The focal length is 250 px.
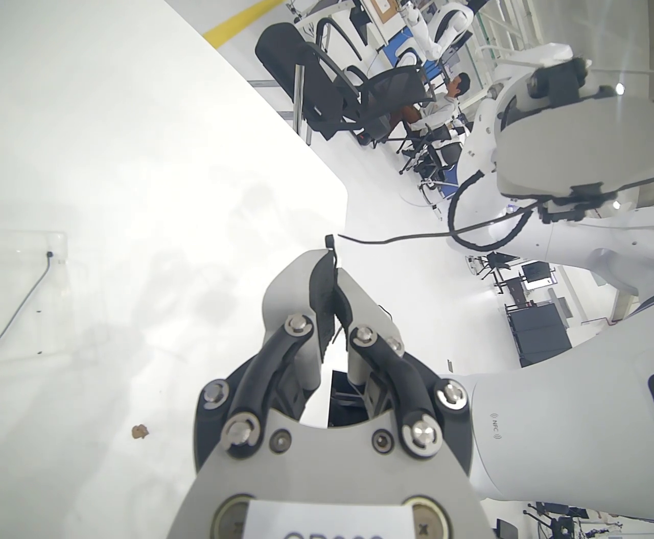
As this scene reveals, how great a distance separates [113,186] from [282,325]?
28.0 centimetres

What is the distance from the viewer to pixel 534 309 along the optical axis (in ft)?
14.606

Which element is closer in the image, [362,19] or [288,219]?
[288,219]

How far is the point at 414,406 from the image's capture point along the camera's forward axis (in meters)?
0.064

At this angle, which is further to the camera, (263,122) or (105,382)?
(263,122)

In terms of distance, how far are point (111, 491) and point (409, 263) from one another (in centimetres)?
276.8

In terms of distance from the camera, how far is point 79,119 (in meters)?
0.230

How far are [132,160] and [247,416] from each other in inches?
12.96

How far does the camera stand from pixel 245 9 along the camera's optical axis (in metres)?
1.798

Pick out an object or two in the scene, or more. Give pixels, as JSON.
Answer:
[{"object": "zip tie", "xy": [329, 240]}]

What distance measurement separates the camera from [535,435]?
1.077 ft

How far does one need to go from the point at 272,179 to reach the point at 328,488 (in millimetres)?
452

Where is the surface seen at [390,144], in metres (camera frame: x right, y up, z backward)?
(0.858, 1.868, -3.590)

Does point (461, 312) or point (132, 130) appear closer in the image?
point (132, 130)

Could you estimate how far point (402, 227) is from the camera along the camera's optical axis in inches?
115.31

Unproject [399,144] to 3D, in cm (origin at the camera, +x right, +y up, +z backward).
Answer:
(102.1, 191.0, -368.4)

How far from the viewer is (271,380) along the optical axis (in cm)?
7.3

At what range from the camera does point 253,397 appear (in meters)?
0.067
